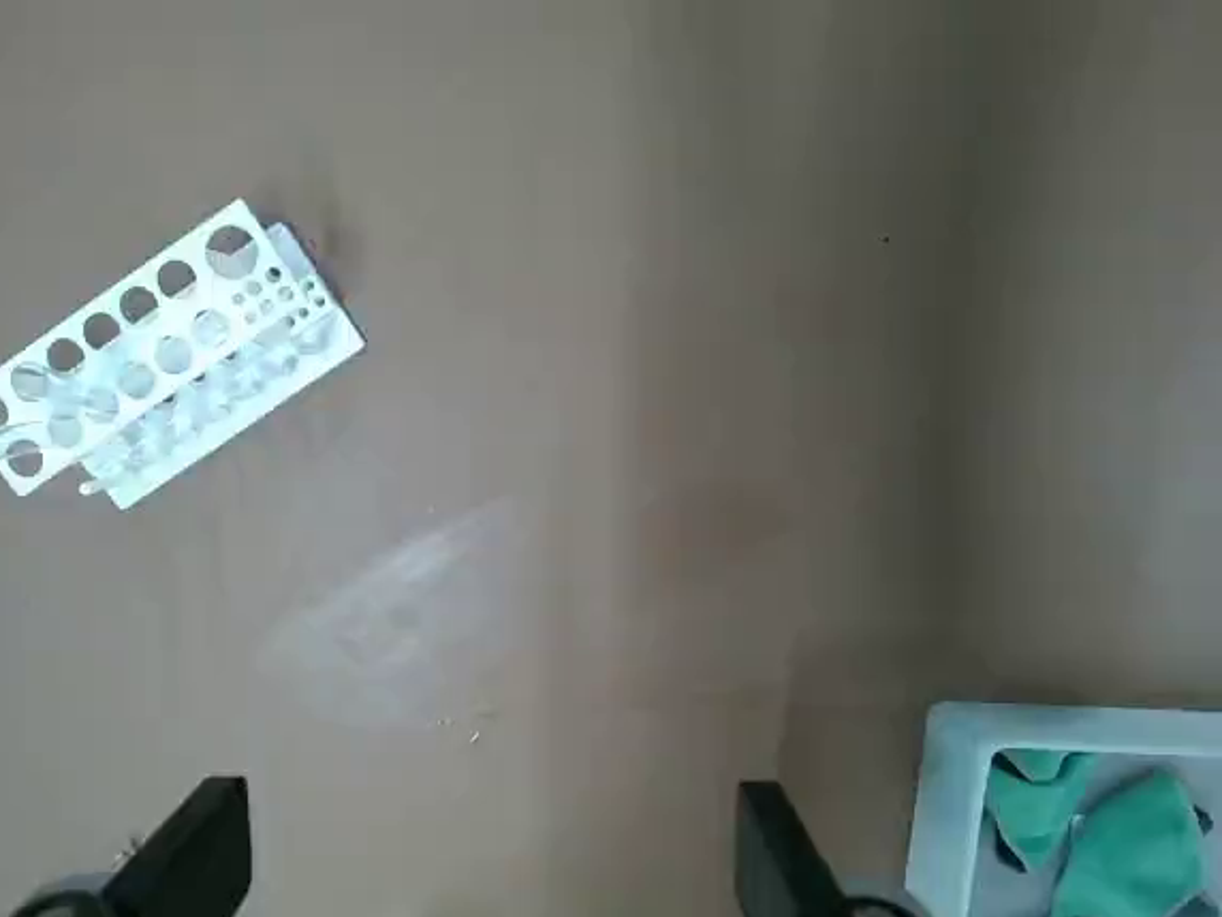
Checking: how far is the white perforated rack at (x=223, y=325) from my camera right now? Reply in plain English.
Answer:
The depth is 49.4 cm.
What depth would a depth sensor at the camera report for the small soft green cloth at (x=1035, y=811)? Reply in plain English.
Answer:
I'd say 62.3 cm.
I'd like the real length of the white perforated rack at (x=223, y=325), please. Reply in plain English.
Answer:
Maybe 24.1 cm.
